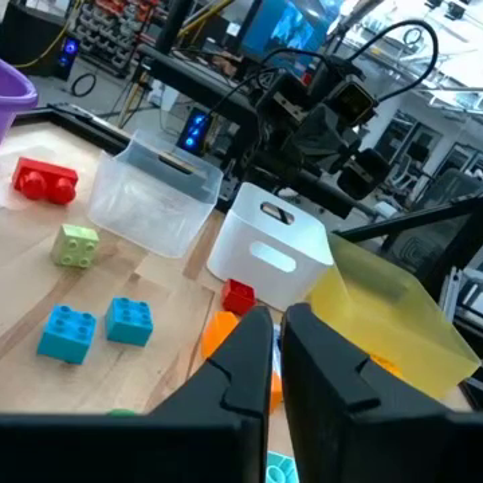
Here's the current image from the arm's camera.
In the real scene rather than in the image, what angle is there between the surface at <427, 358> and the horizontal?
~90 deg
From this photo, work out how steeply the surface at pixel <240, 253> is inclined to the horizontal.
~87 deg
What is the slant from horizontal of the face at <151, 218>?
~81 deg
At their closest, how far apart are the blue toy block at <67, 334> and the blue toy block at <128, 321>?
~19mm
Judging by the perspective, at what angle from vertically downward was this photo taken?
~70 deg
